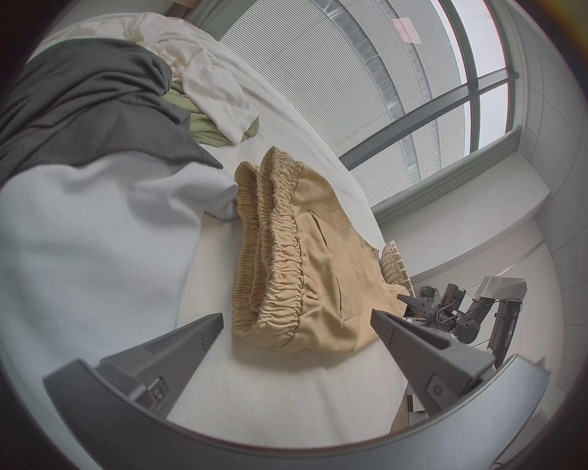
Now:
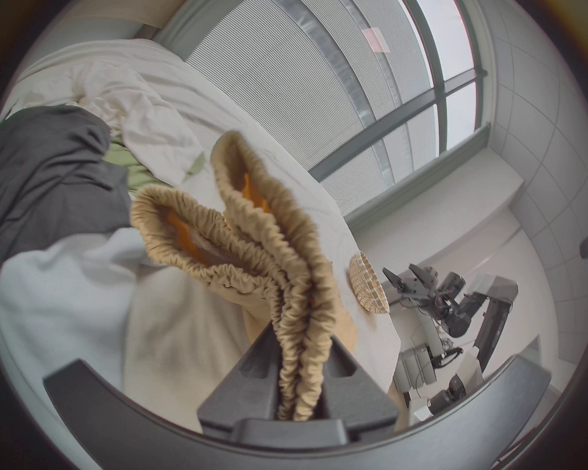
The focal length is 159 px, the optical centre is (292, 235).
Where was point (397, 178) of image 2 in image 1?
[423, 175]
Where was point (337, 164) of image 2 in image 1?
[365, 154]
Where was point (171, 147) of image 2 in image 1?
[230, 105]
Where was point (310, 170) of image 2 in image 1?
[337, 159]
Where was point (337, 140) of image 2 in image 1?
[366, 131]
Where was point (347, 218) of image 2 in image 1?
[373, 209]
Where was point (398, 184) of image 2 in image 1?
[425, 181]
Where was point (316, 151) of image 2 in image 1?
[345, 140]
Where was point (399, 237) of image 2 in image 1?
[422, 235]
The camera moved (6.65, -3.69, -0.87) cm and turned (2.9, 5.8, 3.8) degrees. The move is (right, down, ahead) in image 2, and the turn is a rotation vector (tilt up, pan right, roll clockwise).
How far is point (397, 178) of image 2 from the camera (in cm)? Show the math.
Match in image 1: (423, 175)
Lens distortion: too large to triangulate
Depth: about 158.9 cm
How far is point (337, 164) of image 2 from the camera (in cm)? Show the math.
Match in image 1: (365, 154)
Lens distortion: too large to triangulate
Depth: about 130.6 cm
